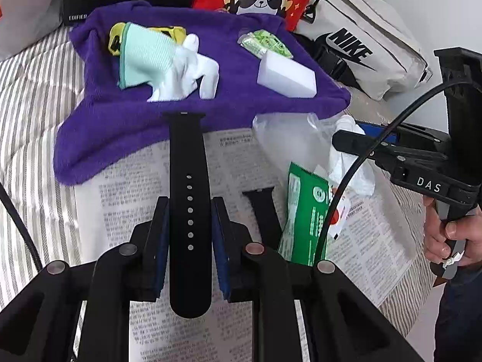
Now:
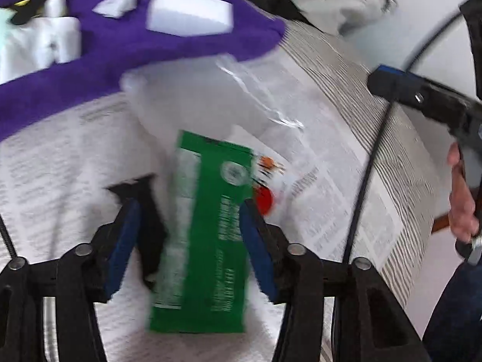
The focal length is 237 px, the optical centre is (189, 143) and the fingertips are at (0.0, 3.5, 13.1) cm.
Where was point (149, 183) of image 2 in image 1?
[272, 192]
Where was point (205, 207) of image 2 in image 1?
[303, 212]
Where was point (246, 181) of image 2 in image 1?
[325, 200]
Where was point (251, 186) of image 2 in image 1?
[327, 204]
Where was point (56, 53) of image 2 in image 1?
[197, 87]
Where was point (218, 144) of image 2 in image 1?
[309, 174]
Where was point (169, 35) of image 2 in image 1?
[273, 91]
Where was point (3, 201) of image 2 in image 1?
[157, 190]
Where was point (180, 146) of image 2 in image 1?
[289, 171]
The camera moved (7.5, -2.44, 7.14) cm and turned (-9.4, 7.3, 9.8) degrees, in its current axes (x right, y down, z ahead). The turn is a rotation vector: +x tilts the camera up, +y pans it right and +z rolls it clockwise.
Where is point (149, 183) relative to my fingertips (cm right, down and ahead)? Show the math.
Same point in image 1: (272, 192)
Lens distortion: too large to triangulate
Depth ≈ 14.5 cm
Right of the camera = (x − centre x) × depth / focal length = (149 − 189) × 14.5 / 237 = -2.4 cm
Down from the camera = (y − centre y) × depth / focal length = (183 − 143) × 14.5 / 237 = 2.4 cm
Offset = (right, down, depth) − fingertips = (-2.4, 2.4, 14.5) − (0.0, 3.5, 13.1) = (-2.4, -1.1, 1.4) cm
Between the fingers? no
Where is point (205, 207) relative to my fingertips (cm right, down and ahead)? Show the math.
Same point in image 1: (303, 212)
Lens distortion: too large to triangulate
Depth ≈ 13.8 cm
Right of the camera ≈ 1.0 cm
Down from the camera ≈ 3.9 cm
Offset = (right, down, depth) − fingertips = (1.0, 3.9, 13.8) − (0.0, 3.5, 13.1) = (1.0, 0.4, 0.7) cm
Between the fingers? maybe
